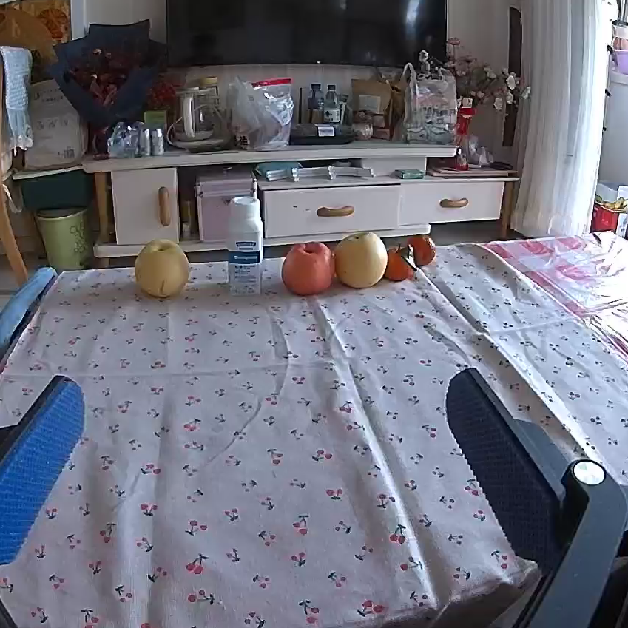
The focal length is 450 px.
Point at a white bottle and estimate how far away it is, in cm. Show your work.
Position in the image: (245, 245)
Edge pixels: (245, 196), (245, 294)
Size in pixels = 294 - 196 = 98 px
Physical size ≈ 13.9 cm
Depth = focal length * physical size / size in pixels = 450 * 13.9 / 98 = 63.8 cm
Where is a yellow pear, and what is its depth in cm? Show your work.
Position in the image: (162, 268)
Edge pixels: (162, 239), (162, 299)
Size in pixels = 299 - 239 = 60 px
Physical size ≈ 8.5 cm
Depth = focal length * physical size / size in pixels = 450 * 8.5 / 60 = 63.8 cm
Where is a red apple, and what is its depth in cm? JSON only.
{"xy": [308, 268], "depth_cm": 62.3}
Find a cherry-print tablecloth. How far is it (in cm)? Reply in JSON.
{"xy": [271, 434], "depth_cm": 40.1}
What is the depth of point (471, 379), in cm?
9.6
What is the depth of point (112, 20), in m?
1.597
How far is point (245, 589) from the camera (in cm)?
25.2
